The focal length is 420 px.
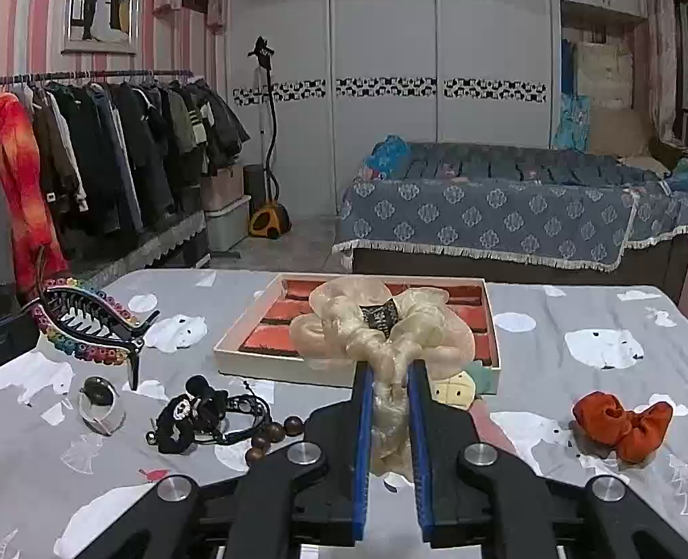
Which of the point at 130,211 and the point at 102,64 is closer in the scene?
the point at 130,211

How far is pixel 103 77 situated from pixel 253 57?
1948 millimetres

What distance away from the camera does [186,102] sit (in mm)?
2229

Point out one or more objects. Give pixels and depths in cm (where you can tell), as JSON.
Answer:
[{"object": "cream organza scrunchie", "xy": [379, 325], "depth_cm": 14.7}, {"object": "divided tray", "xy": [250, 345]}, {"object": "orange scrunchie", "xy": [622, 423], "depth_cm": 29.0}]

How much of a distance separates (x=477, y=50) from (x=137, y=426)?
359.4cm

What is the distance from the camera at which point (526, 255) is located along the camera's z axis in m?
1.624

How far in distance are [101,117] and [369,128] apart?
7.858ft

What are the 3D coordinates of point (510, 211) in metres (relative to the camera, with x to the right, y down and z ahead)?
(0.670, -0.275, 1.577)

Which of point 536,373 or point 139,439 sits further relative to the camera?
point 536,373

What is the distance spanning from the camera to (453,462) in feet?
0.241

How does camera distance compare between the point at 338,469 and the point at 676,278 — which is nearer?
the point at 338,469

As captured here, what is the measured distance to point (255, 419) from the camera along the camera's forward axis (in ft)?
1.337

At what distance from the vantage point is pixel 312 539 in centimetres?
6.2

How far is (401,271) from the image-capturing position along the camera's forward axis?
5.759 feet

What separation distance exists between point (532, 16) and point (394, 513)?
377.0 cm

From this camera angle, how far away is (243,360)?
18.56 inches

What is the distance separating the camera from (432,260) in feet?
5.611

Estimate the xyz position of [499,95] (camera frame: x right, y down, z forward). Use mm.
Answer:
(1294, -1572, 3126)
